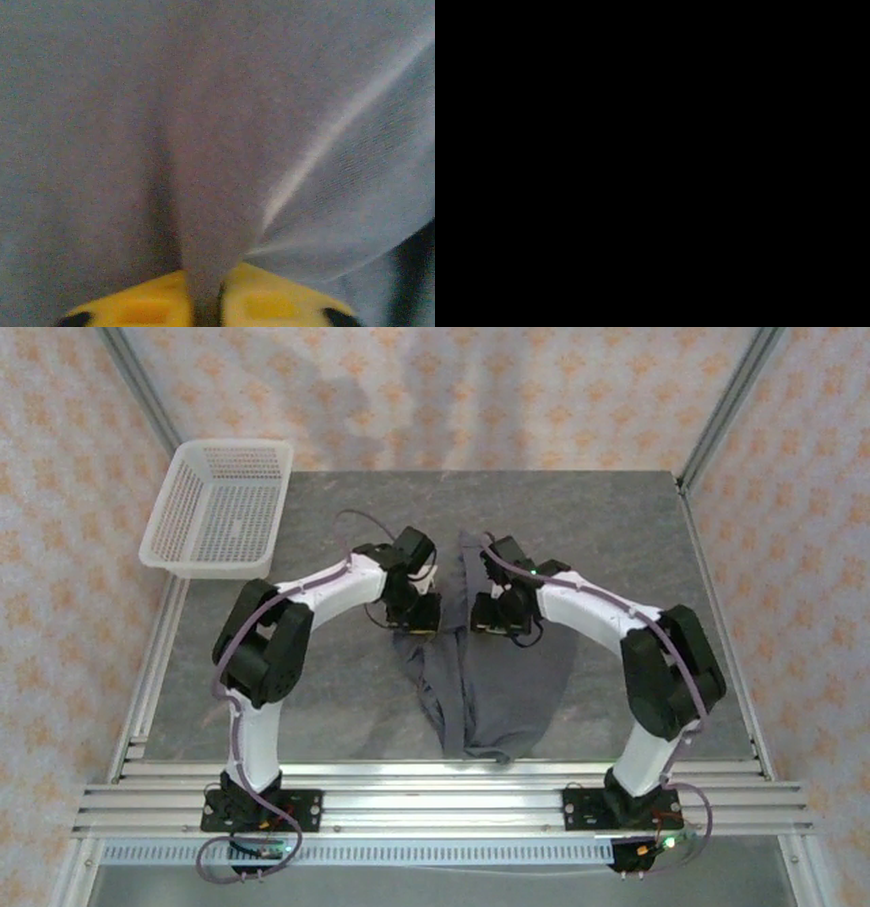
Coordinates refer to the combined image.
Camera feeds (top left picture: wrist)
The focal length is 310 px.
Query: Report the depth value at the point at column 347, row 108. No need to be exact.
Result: 10cm
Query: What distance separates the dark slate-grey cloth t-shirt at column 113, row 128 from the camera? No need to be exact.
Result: 9cm
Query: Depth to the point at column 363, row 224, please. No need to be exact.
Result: 11cm
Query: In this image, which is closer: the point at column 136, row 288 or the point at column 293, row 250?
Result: The point at column 136, row 288
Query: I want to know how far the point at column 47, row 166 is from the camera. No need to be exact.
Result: 9cm
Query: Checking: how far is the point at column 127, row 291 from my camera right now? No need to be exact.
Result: 7cm
